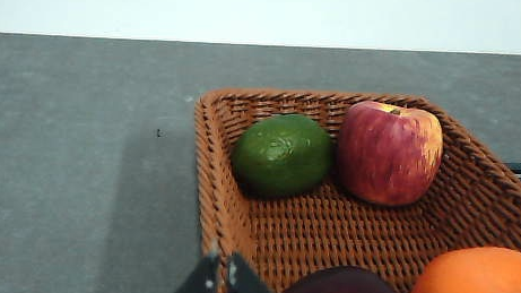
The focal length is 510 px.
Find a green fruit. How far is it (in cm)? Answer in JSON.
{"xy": [284, 153], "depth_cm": 34.3}
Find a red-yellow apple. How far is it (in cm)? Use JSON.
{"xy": [389, 144], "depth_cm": 33.7}
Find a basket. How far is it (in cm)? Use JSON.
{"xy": [477, 204], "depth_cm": 32.8}
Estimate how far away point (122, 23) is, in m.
0.718
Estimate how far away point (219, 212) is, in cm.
26.3
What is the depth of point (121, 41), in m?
0.719
